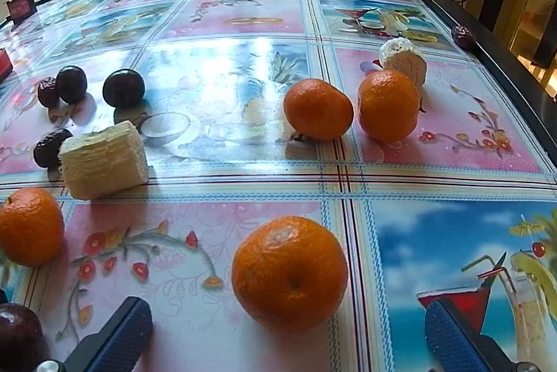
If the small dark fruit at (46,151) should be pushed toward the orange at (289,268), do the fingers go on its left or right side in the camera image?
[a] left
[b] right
[a] left
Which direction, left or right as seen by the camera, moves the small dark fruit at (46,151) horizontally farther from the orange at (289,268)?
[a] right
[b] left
[b] left
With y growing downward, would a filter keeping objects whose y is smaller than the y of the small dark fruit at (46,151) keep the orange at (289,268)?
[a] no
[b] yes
[a] no
